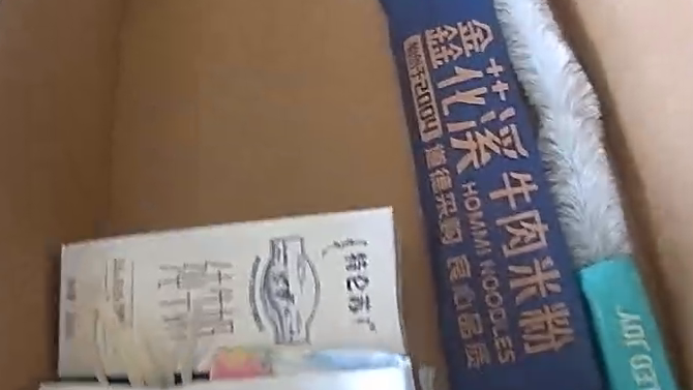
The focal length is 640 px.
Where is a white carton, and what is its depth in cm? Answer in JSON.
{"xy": [252, 290], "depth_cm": 22.0}
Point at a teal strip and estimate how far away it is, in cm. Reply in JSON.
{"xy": [645, 383], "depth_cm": 21.9}
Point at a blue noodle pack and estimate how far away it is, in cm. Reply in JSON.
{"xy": [490, 238], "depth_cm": 25.0}
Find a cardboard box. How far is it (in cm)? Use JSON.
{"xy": [666, 10], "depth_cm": 20.2}
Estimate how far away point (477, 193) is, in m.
0.255
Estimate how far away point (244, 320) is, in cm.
21.8
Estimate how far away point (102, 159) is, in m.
0.289
